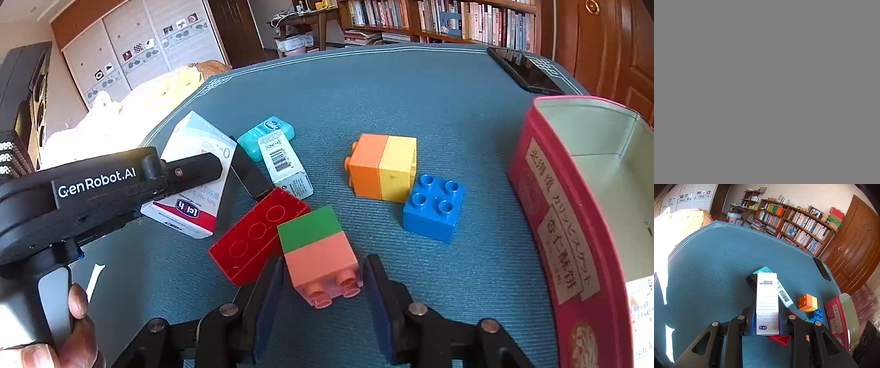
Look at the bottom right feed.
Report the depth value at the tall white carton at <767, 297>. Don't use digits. Ten centimetres.
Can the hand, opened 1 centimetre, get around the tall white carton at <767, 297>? No.
